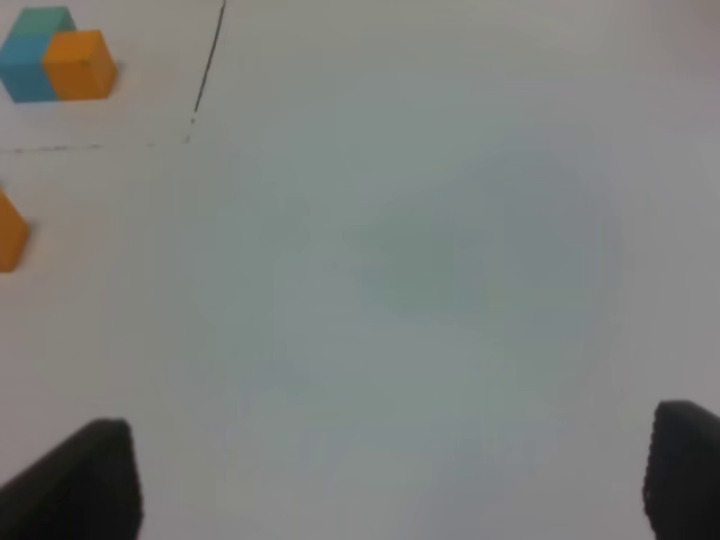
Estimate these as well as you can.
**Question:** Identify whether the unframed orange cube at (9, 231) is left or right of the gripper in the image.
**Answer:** left

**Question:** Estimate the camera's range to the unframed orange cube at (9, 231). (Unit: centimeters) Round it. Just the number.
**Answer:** 45

